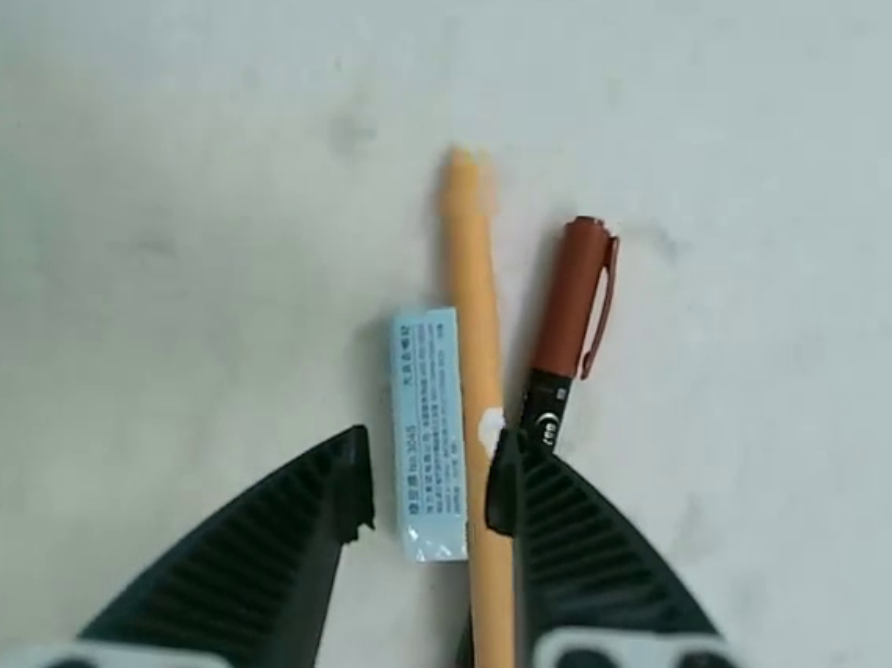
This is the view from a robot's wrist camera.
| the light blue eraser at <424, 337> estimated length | 6.2 cm |
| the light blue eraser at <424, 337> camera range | 18.1 cm |
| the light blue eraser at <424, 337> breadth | 1.7 cm |
